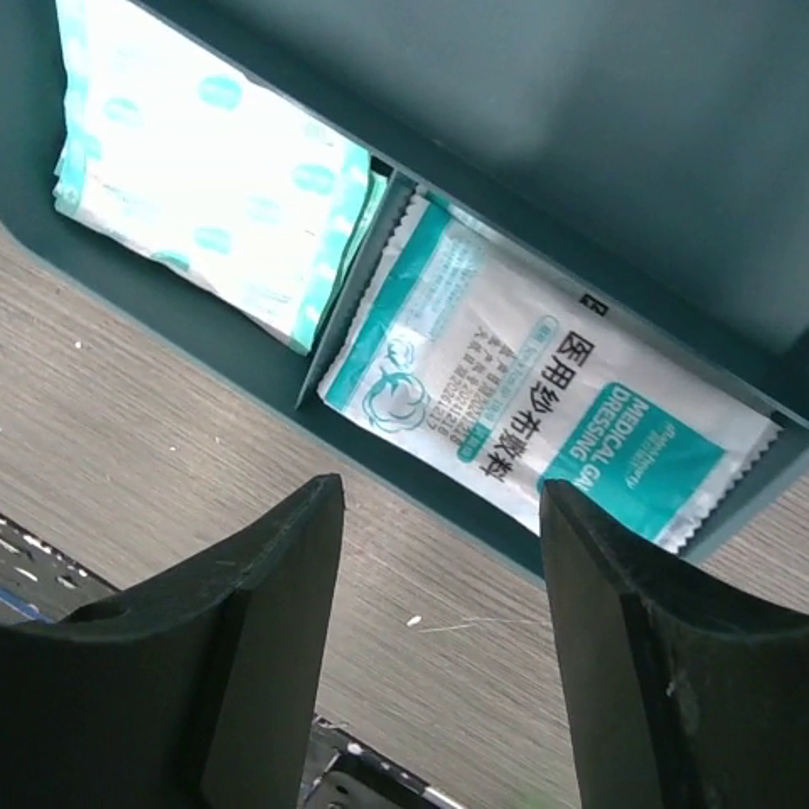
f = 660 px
> Work out how far the gripper fingertips are from the blue-and-white pack at (494, 371). Use m.
0.03
